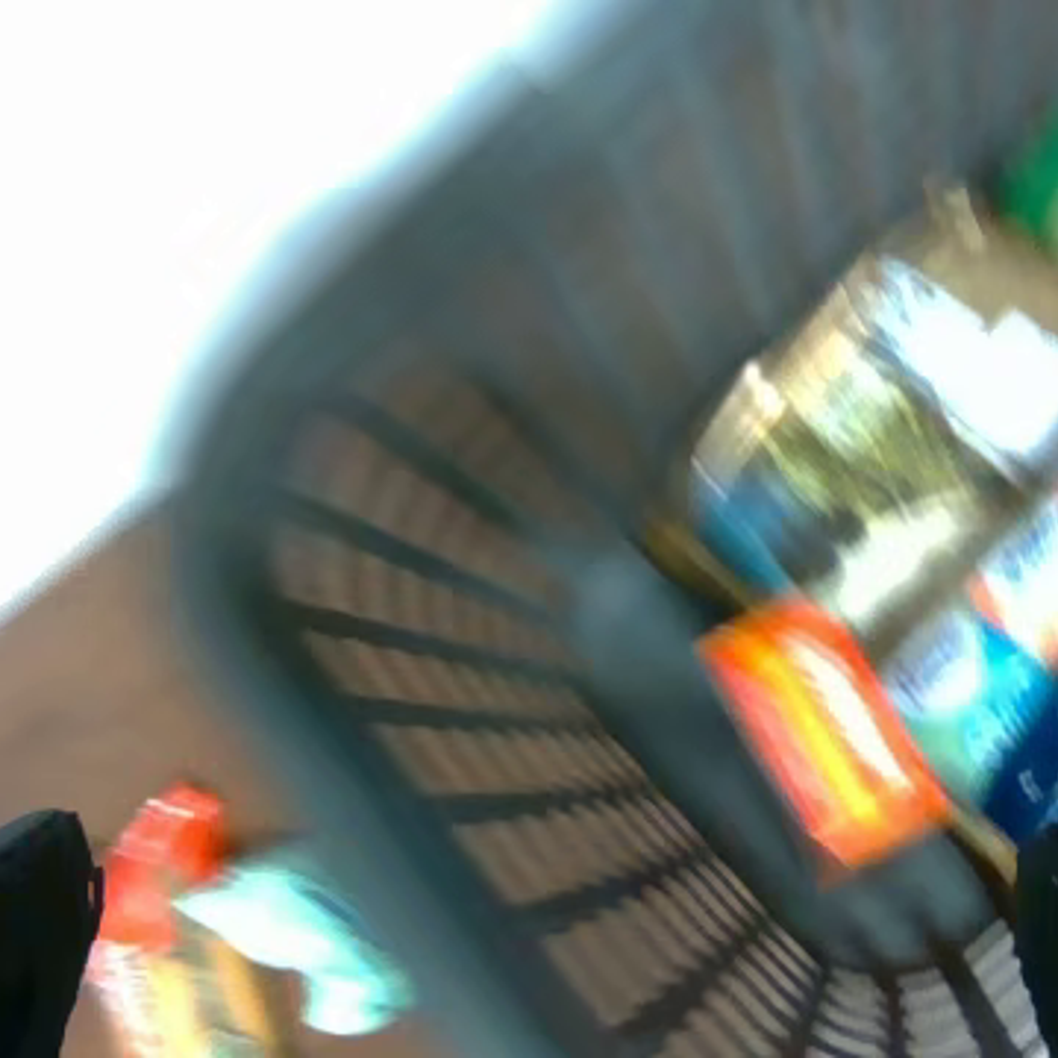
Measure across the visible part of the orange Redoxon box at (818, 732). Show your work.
Physical span: about 4.2 cm
Edges: (762, 766), (886, 694)
Span in pixels = sqrt((886 - 762)^2 + (766 - 694)^2) = 143 px
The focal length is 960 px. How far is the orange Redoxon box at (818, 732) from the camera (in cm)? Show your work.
Distance from the camera = focal length * physical span / span in pixels = 960 * 4.2 / 143 = 28.2 cm
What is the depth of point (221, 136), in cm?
46.9
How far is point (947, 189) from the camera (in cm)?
41.1
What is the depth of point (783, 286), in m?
0.41
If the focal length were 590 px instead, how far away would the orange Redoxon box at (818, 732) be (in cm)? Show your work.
Distance from the camera = focal length * physical span / span in pixels = 590 * 4.2 / 143 = 17.3 cm
